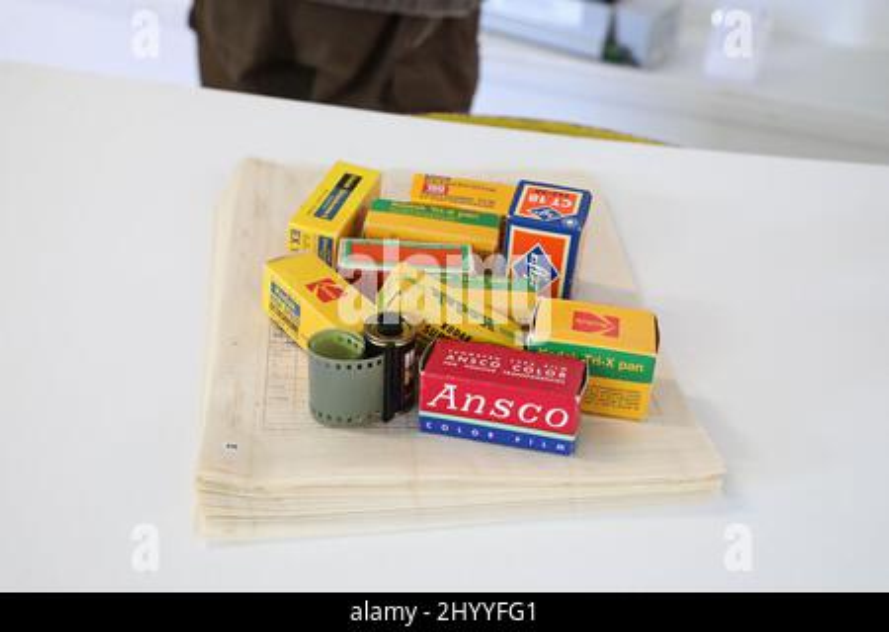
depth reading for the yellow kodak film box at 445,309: 75.3 centimetres
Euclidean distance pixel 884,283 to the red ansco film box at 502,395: 24.7 centimetres
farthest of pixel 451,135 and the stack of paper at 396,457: pixel 451,135
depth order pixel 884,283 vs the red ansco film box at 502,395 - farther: pixel 884,283
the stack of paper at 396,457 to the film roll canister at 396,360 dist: 3.8 centimetres
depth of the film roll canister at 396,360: 72.6 centimetres
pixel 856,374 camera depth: 80.9 centimetres
